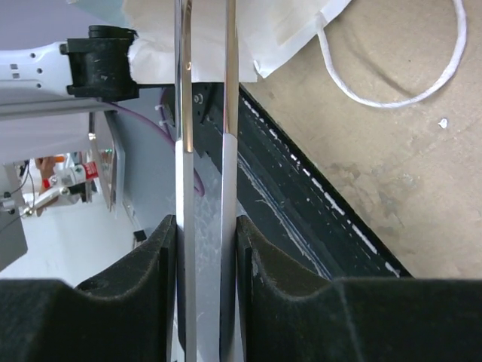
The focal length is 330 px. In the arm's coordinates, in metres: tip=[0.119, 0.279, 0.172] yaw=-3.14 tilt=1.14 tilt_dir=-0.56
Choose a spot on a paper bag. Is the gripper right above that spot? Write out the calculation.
Paper bag: pixel (276, 23)
Where the gripper would land: (415, 164)
Error right in the picture ~ -0.130 m
Error up in the picture ~ 0.095 m
Picture right, in the arm's axes = (cos(yaw), sin(yaw)) = (cos(-3.14), sin(-3.14)) = (-1.000, -0.002)
Picture up, in the arm's axes = (-sin(yaw), cos(yaw)) = (0.002, -1.000)
Move = error right * picture right + error up * picture up = -0.130 * (-1.000, -0.002) + 0.095 * (0.002, -1.000) = (0.130, -0.095) m
Target = tip + move = (0.119, 0.279) + (0.130, -0.095) = (0.249, 0.184) m
Distance to move = sqrt(0.130**2 + (-0.095)**2) = 0.161 m
Lined up (within 0.02 m)? 0.161 >= 0.02, so no
